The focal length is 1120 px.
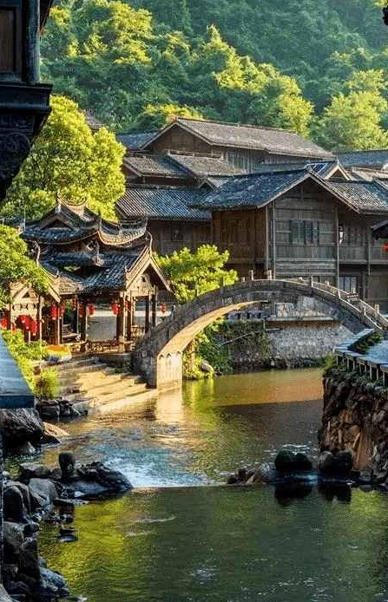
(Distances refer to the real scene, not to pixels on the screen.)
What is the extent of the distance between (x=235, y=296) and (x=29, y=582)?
2667 centimetres

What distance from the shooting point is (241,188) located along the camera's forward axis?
5118 centimetres

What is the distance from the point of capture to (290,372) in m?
47.2

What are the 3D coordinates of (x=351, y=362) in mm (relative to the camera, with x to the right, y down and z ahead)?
(3997, 1557, 28453)

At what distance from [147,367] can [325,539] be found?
23.5 m

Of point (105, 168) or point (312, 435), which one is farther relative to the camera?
point (105, 168)

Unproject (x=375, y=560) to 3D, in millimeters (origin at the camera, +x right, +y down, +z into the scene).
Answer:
(2629, 3771, 16148)

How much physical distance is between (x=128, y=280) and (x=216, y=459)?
1491 cm

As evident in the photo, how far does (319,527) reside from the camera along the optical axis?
18239mm

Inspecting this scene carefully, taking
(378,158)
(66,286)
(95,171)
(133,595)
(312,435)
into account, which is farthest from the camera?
(378,158)

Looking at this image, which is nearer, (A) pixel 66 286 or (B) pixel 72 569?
(B) pixel 72 569

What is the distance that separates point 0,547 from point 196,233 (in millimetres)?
41887

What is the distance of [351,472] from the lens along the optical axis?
22900mm

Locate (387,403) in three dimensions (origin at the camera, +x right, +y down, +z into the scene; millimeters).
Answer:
(4166, 2214, 24023)

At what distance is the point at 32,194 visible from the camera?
4588cm

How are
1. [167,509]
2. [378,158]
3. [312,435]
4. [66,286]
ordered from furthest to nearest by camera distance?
1. [378,158]
2. [66,286]
3. [312,435]
4. [167,509]

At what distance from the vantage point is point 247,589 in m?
14.7

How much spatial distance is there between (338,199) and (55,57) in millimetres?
32064

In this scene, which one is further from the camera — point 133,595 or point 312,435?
point 312,435

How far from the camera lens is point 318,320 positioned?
160 feet

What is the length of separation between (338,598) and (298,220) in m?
37.2

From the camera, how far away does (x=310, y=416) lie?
3510 cm

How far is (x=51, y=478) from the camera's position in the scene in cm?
2216
